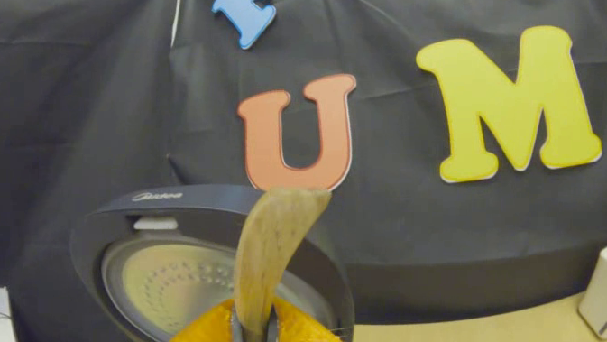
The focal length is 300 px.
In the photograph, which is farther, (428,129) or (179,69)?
(179,69)

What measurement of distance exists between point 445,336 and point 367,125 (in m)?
0.537

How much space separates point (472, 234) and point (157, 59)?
1110mm

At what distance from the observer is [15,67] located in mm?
546

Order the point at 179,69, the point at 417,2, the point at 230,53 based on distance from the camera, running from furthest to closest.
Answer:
the point at 179,69, the point at 230,53, the point at 417,2

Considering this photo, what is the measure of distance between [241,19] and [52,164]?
786mm

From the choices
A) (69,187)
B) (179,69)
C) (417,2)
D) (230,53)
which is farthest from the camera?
(179,69)

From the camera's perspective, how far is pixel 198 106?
35.02 inches

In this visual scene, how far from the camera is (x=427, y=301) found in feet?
1.797

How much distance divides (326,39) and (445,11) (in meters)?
0.310

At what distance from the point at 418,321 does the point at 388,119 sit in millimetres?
509

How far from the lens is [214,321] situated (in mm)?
105

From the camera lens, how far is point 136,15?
0.864 metres

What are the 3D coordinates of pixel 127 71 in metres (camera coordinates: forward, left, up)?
(0.824, 0.570, 0.396)

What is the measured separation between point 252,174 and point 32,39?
0.912 metres

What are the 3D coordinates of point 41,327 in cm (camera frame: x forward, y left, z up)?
(59.6, 91.1, -64.0)

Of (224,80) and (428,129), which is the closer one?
(428,129)

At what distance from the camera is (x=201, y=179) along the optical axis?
0.855 metres

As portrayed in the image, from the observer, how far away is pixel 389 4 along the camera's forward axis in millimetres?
587

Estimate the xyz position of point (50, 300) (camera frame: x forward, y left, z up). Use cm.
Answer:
(62.4, 82.0, -48.7)

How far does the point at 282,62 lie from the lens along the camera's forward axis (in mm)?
746

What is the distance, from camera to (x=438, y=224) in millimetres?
540

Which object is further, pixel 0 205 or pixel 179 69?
pixel 179 69
